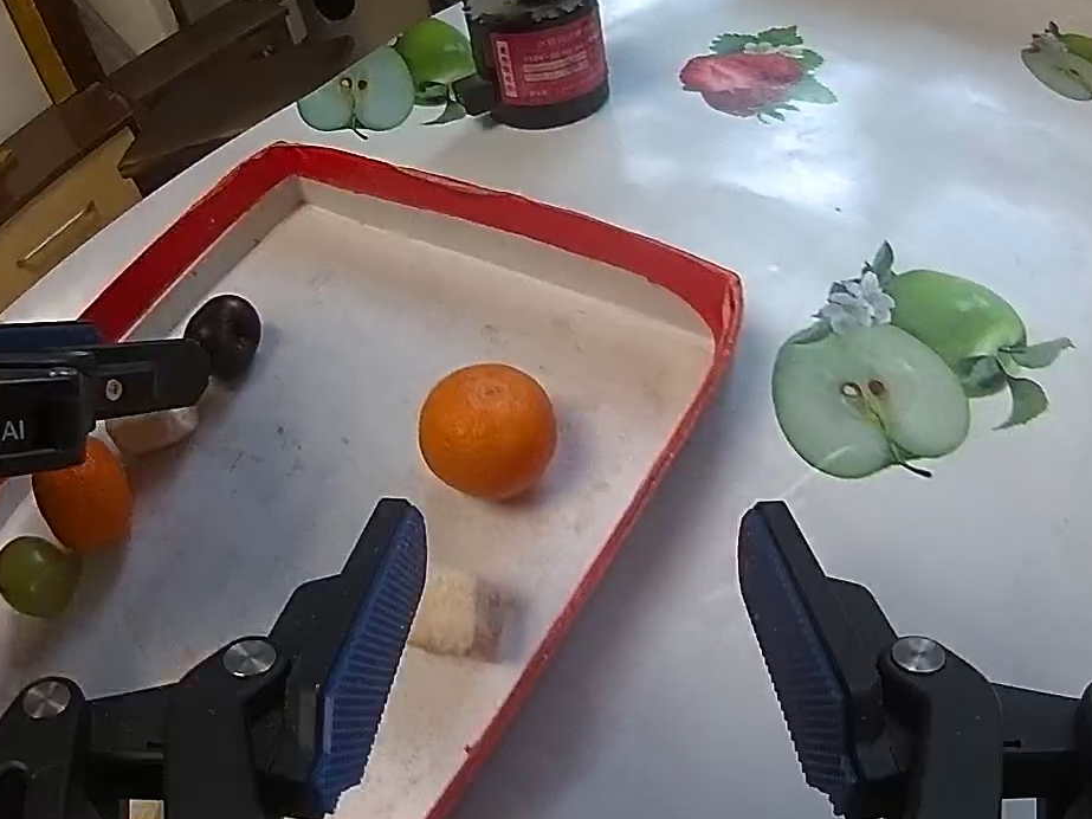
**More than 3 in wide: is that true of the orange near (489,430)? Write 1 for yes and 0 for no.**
0

